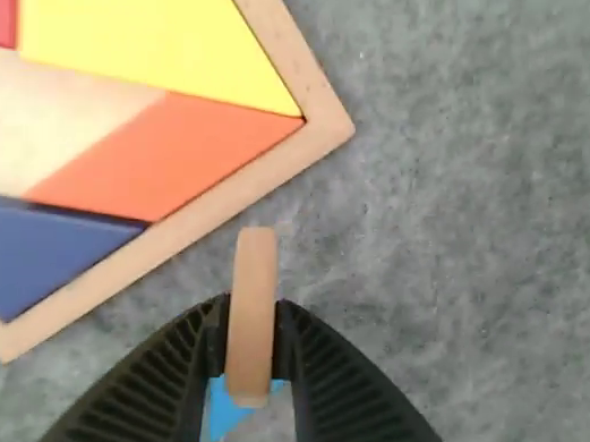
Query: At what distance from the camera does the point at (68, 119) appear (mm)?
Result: 133
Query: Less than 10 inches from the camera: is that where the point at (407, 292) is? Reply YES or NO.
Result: YES
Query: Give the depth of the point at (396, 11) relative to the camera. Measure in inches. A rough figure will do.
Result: 5
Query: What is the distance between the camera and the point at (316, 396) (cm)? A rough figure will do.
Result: 9
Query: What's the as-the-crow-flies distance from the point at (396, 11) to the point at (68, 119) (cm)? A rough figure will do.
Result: 9
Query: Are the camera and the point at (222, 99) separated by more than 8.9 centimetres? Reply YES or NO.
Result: YES
